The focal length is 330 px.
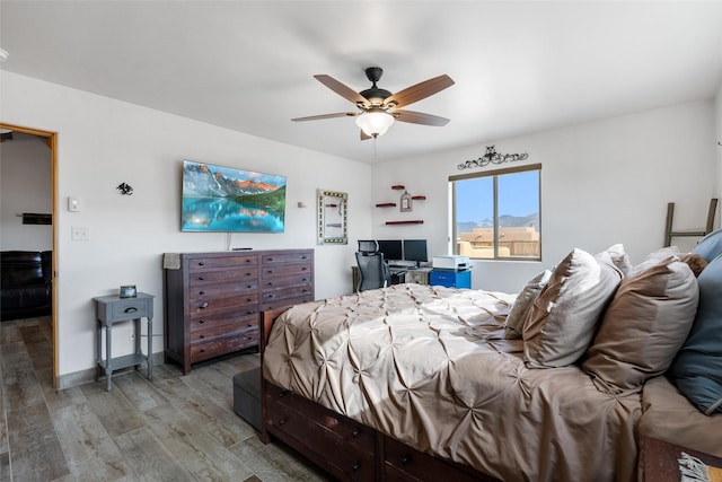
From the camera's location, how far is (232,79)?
8.94ft

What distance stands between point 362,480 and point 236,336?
232cm

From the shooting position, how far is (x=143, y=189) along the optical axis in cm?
328

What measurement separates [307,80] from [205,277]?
2.02 metres

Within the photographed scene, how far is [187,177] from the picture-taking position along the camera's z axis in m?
3.48

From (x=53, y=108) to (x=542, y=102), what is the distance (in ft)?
14.2

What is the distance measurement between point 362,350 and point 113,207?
291cm

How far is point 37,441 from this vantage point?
2025 mm

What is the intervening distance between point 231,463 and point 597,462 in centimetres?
176

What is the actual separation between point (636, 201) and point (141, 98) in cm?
503

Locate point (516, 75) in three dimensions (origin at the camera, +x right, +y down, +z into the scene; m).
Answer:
(1.24, -1.33, 2.66)

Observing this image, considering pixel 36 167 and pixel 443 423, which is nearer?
pixel 443 423

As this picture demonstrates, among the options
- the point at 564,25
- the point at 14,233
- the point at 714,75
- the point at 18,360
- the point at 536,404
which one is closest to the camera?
the point at 536,404

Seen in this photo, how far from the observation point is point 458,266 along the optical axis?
14.0 ft

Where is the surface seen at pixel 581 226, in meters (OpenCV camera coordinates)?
(2.54, -0.17, 3.83)

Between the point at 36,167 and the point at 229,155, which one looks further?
the point at 36,167

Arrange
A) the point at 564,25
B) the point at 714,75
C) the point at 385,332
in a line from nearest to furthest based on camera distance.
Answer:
the point at 385,332 → the point at 564,25 → the point at 714,75

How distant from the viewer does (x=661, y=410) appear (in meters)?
0.87

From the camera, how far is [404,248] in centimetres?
514

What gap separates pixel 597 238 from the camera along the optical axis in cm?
373

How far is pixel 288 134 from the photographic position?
13.6 feet

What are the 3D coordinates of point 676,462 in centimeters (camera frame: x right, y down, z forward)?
(64, 45, 67)

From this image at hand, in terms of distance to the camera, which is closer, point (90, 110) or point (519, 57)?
point (519, 57)
